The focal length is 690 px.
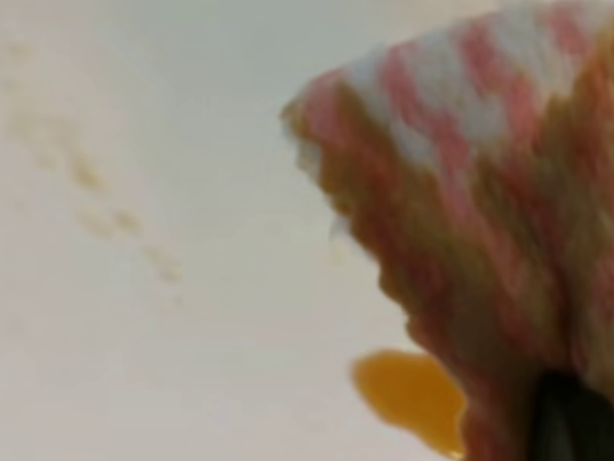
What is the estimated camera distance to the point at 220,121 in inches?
7.60

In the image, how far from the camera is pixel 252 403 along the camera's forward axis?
200 millimetres

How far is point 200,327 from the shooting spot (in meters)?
0.20

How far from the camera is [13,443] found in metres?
0.18

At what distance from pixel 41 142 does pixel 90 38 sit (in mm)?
30

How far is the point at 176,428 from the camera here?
195 mm

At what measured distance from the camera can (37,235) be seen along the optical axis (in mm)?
183

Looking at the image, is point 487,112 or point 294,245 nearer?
point 487,112

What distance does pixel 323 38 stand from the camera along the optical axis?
19.9cm

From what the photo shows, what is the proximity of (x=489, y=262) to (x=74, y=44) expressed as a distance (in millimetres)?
130

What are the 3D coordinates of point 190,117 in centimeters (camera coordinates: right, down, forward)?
(-3.2, -3.1, 19.1)

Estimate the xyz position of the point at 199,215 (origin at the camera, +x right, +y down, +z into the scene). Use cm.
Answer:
(-3.0, -0.4, 19.3)

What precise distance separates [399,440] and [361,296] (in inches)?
1.82

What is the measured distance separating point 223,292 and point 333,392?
4.5 centimetres

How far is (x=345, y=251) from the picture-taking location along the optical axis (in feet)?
0.67

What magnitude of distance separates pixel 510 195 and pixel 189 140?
109 millimetres

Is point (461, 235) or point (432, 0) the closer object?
point (461, 235)

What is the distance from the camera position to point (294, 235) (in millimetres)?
200

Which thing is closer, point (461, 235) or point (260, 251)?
point (461, 235)

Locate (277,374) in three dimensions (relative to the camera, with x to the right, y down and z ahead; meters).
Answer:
(-0.009, 0.042, 0.202)
